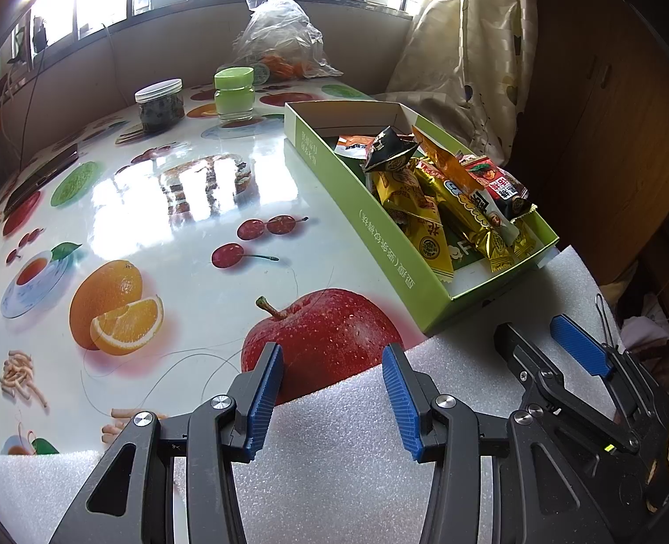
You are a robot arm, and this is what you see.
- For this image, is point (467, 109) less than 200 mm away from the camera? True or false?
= False
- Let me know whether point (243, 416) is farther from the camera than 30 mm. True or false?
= True
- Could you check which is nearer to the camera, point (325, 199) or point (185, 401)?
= point (185, 401)
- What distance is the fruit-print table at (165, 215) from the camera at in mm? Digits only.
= 173
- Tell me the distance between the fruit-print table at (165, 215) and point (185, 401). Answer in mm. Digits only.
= 138
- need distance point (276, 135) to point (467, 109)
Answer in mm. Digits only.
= 527
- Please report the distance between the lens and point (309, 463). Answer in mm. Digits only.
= 91
